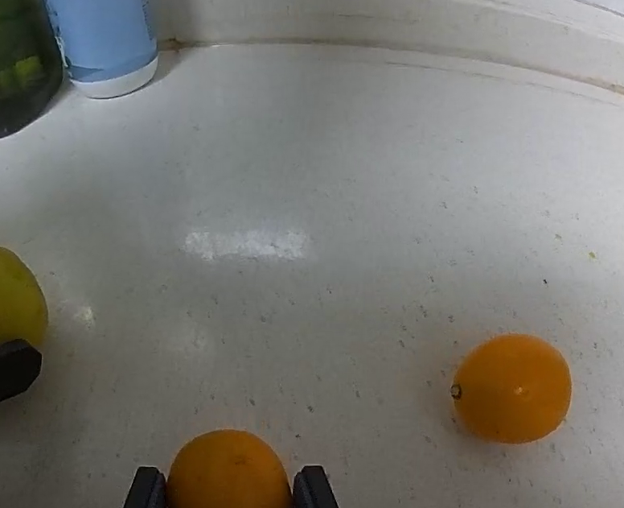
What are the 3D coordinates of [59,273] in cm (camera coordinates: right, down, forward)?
(-10.2, 0.5, 18.3)

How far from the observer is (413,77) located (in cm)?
30.2

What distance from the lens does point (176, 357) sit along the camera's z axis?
0.159 m

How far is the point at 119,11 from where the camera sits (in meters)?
0.244

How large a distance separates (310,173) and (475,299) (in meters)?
0.093

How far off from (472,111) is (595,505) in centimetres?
22.0

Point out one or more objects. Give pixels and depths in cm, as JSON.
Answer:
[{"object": "orange", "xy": [231, 498], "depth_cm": 10.1}]

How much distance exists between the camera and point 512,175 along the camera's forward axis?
23.7cm

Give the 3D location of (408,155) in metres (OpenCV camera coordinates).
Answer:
(0.049, -0.049, 0.241)

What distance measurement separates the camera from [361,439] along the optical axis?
142mm

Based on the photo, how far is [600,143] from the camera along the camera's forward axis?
27.3 centimetres

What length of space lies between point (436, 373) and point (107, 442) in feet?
0.358

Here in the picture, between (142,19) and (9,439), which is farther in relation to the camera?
(142,19)

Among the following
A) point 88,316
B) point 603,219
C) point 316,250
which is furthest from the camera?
point 603,219

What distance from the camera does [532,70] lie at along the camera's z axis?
0.336 metres

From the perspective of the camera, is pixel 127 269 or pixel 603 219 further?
pixel 603 219

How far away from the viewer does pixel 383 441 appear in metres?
0.141

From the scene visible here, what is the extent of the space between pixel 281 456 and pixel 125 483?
48 mm
